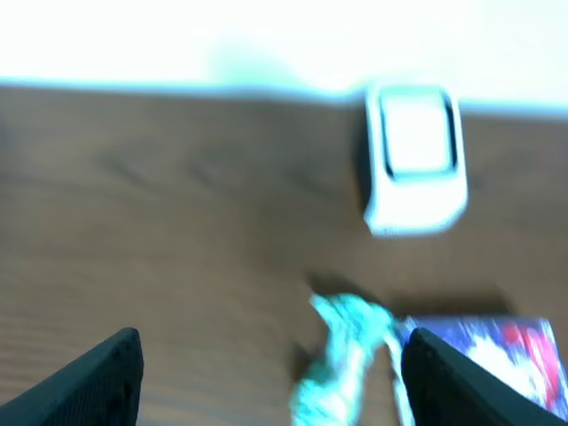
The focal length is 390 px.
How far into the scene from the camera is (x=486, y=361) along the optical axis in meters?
0.297

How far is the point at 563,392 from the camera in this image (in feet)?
0.982

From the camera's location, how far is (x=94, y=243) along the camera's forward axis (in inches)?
14.37

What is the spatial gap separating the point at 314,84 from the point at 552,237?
12.05 inches

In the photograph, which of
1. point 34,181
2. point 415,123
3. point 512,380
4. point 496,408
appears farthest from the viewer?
point 34,181

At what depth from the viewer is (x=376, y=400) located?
0.336 m

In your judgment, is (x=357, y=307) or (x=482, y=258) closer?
(x=357, y=307)

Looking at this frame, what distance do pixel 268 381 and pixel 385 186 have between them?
0.656 feet

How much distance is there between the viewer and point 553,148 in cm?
46.3

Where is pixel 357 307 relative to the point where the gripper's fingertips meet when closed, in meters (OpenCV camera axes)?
(0.067, 0.047, 0.237)

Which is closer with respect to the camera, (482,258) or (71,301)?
(71,301)

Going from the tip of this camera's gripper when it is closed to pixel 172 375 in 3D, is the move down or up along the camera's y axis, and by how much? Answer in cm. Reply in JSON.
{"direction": "down", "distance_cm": 10.7}

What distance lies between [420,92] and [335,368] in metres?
0.255

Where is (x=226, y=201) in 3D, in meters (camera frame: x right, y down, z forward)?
(-0.060, -0.012, 0.395)

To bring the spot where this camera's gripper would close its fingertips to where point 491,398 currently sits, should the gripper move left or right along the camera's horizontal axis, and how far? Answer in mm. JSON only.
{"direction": "right", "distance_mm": 37}

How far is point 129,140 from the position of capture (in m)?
0.412

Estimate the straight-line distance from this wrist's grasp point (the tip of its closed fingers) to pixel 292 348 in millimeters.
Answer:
266

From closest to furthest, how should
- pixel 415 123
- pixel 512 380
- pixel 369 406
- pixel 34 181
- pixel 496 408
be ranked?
pixel 496 408 → pixel 512 380 → pixel 369 406 → pixel 415 123 → pixel 34 181

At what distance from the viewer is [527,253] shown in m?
0.405

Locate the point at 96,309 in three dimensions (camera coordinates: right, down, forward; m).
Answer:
(-0.171, 0.088, 0.342)

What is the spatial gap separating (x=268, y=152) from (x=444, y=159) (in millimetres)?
178

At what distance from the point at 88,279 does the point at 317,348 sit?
22.1 cm

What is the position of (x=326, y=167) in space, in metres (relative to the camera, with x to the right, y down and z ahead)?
(0.045, -0.050, 0.422)

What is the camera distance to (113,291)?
350mm

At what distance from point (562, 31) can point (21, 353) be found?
0.578 meters

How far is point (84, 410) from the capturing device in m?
0.067
